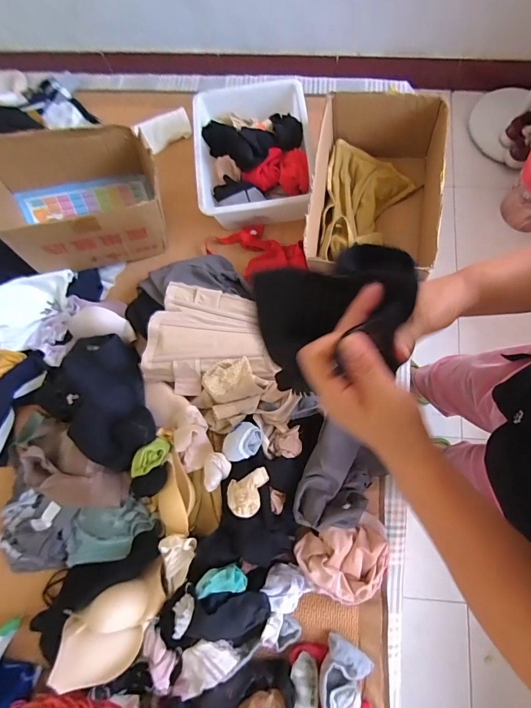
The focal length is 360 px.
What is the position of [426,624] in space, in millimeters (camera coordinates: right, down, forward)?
(557, 928, 1167)

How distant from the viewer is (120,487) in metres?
0.774

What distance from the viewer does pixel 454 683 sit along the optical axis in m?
1.071

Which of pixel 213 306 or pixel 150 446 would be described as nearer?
pixel 150 446

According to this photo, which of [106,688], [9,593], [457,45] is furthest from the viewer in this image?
[457,45]

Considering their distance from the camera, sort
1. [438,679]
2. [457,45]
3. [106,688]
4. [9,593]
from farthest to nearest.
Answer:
[457,45]
[438,679]
[9,593]
[106,688]

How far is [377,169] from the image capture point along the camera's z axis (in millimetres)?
866

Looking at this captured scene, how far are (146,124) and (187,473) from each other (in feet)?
2.965

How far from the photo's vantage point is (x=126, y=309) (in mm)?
901

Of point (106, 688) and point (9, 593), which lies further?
point (9, 593)

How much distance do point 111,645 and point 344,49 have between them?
198.1 cm

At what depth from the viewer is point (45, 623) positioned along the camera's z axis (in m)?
0.770

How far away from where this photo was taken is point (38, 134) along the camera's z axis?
78.5cm

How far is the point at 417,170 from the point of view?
872 mm

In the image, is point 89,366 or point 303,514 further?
point 89,366

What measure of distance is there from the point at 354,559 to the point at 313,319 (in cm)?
58.8

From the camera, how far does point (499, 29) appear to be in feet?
3.966

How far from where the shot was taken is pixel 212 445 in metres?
0.752

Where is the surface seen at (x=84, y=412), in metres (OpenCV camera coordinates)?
(-0.347, 0.116, 0.763)

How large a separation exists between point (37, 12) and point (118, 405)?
1.893 m

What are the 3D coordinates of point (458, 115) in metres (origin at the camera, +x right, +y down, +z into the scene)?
(0.819, -1.001, 1.432)

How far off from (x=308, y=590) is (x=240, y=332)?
53.2 cm

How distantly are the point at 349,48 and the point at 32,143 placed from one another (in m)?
1.287
